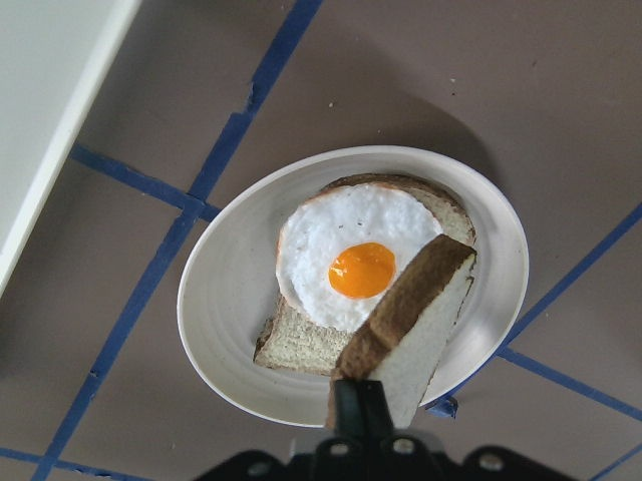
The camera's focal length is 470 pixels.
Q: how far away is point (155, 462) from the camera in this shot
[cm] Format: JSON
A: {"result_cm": 35.2}
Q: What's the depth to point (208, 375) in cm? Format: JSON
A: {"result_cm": 27.0}
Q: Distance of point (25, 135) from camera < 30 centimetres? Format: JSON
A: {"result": true}
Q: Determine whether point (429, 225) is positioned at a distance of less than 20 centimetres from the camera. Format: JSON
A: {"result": false}
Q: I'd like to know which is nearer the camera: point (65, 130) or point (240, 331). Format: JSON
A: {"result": "point (65, 130)"}
